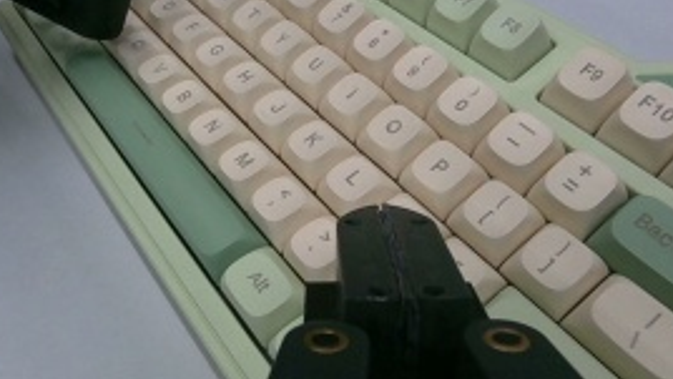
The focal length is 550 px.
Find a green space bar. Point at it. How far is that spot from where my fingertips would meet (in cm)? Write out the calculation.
Where the fingertips would meet: pixel (376, 247), depth: about 11.2 cm
Green space bar: pixel (217, 232), depth: about 15.1 cm
Ahead = object depth - fingertip depth = 15.1 - 11.2 = 3.9 cm
Right of the fingertips: about -4.1 cm
Down from the fingertips: about -0.2 cm
Distance = sqrt(ahead^2 + right^2 + down^2) = sqrt(3.9^2 + (-4.1)^2 + (-0.2)^2) = 5.7 cm
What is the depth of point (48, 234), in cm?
19.7
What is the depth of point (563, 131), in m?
0.146
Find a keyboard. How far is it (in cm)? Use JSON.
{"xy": [325, 81], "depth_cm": 17.1}
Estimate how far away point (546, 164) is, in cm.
13.9
